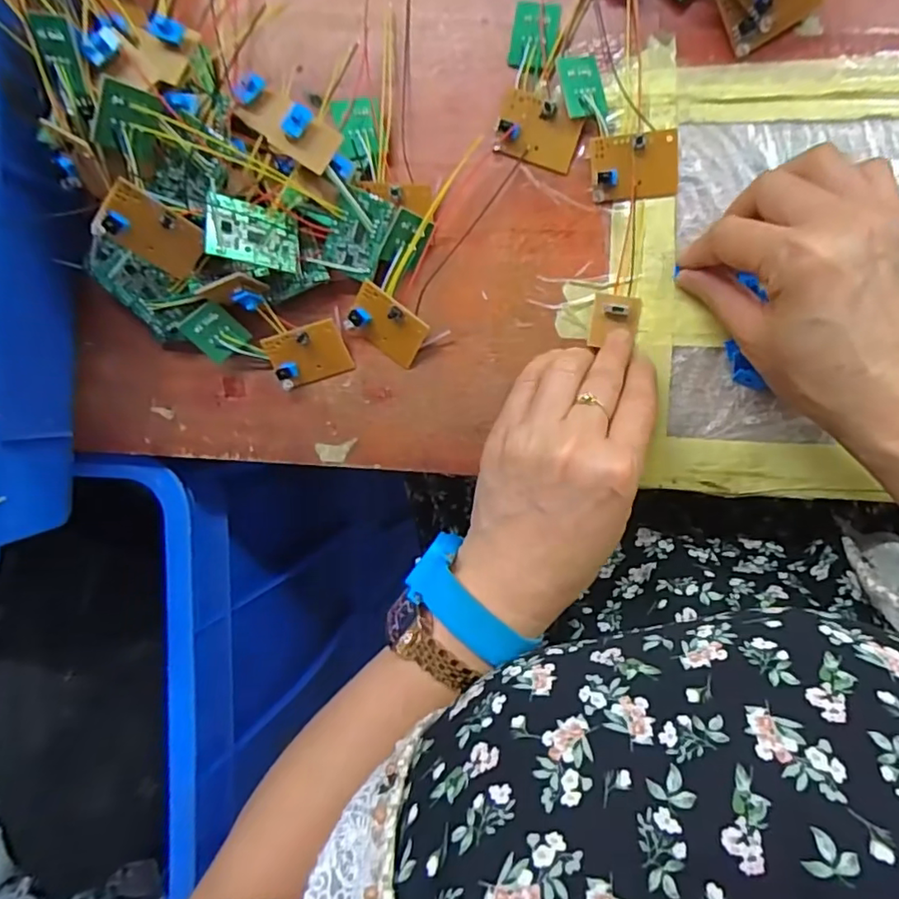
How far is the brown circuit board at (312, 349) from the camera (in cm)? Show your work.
Endpoints: (272, 366), (345, 341)
True span ≈ 4.3 cm
Apparent span = √((345 - 272)² + (366 - 341)²) = 77 px
Focal length ≈ 590 px
Depth = focal length · true span / apparent span = 590 · 4.3 / 77 = 32.9 cm
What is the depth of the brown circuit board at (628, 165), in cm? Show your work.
Endpoints: (589, 165), (678, 165)
True span ≈ 4.6 cm
Apparent span = 678 - 589 = 89 px
Depth = focal length · true span / apparent span = 590 · 4.6 / 89 = 30.5 cm
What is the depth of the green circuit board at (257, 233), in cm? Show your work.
Endpoints: (205, 221), (298, 245)
True span ≈ 5.0 cm
Apparent span = √((298 - 205)² + (245 - 221)²) = 96 px
Depth = focal length · true span / apparent span = 590 · 5.0 / 96 = 30.7 cm
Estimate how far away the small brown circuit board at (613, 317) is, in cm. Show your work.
Endpoints: (599, 293), (599, 347)
True span ≈ 2.9 cm
Apparent span = 347 - 293 = 54 px
Depth = focal length · true span / apparent span = 590 · 2.9 / 54 = 31.7 cm
